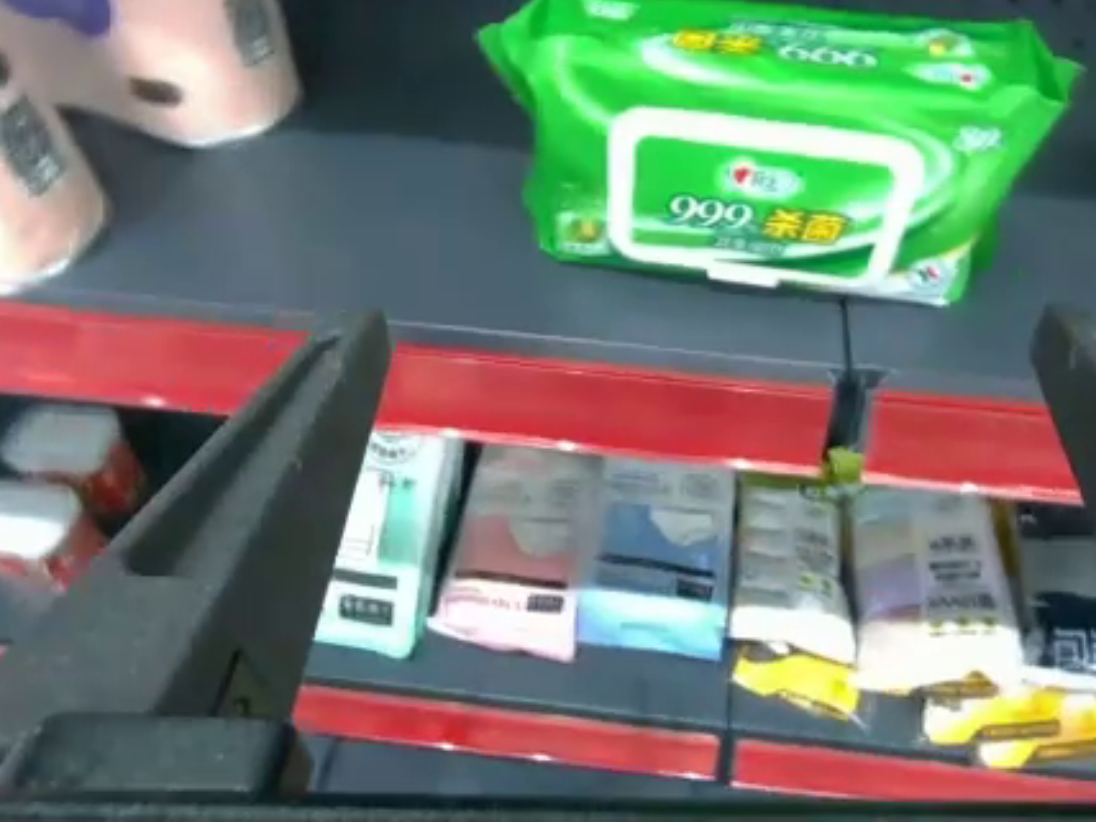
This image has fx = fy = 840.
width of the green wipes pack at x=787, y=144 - 10.8 cm
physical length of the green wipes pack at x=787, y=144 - 17.9 cm
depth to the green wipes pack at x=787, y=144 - 30.3 cm
